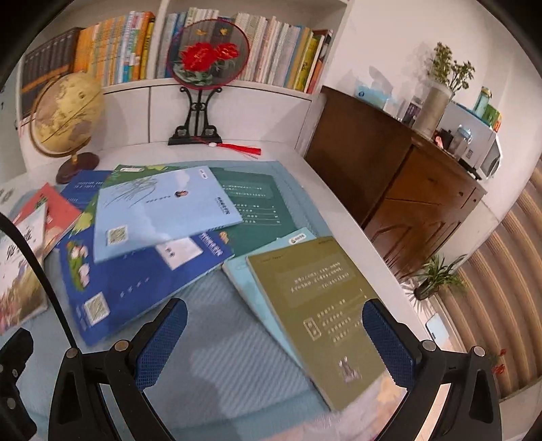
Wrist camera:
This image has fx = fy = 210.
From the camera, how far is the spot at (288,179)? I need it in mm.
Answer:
458 mm
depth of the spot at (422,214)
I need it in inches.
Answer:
22.4 in
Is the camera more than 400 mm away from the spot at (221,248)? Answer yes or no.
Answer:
no
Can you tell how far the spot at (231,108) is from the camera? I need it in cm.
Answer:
49.8 cm
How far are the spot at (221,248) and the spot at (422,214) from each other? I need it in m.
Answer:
0.658 m
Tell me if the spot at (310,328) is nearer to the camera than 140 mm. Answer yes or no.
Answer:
no
